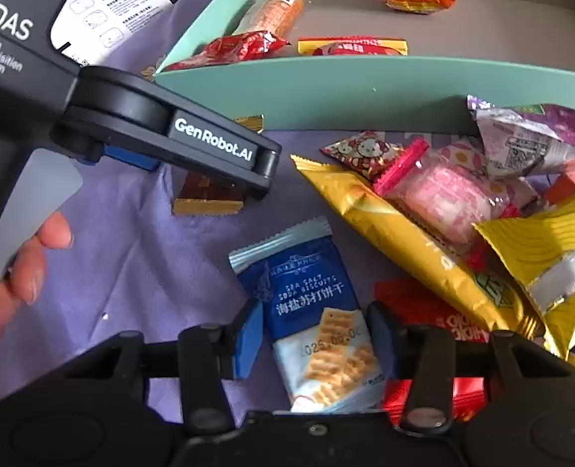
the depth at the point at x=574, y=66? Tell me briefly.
0.218 m.

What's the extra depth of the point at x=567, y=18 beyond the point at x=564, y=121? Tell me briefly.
Around 0.125 m deeper.

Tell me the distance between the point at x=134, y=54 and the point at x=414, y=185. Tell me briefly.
Somewhere around 0.379 m.

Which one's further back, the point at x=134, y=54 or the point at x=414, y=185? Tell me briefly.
It would be the point at x=134, y=54.

